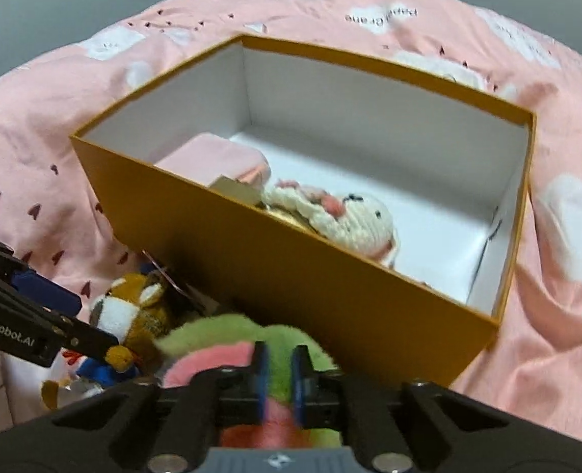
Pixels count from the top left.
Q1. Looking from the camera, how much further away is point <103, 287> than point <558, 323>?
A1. 0.105 m

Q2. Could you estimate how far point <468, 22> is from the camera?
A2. 0.694 m

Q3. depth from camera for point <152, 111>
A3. 0.319 m

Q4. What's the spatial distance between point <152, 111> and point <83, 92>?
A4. 0.094 m

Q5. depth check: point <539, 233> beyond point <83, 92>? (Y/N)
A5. N

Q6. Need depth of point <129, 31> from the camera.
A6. 0.635 m

